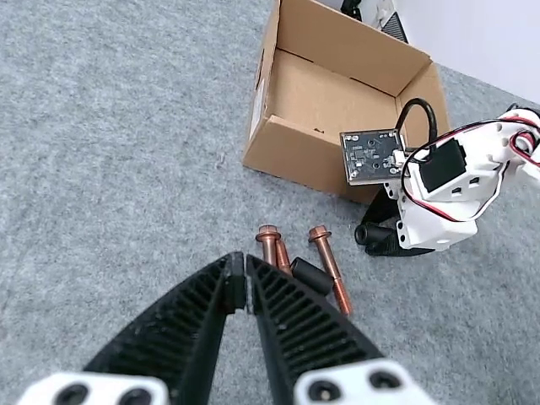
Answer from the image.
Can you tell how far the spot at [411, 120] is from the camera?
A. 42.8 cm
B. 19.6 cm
A. 42.8 cm
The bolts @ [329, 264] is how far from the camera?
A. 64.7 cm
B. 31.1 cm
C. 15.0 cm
B. 31.1 cm
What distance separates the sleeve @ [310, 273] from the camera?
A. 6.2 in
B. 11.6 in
B. 11.6 in
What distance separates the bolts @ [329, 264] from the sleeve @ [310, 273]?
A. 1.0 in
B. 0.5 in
A. 1.0 in
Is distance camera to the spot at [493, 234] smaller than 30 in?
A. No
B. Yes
B. Yes
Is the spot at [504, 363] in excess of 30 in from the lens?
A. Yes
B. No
B. No
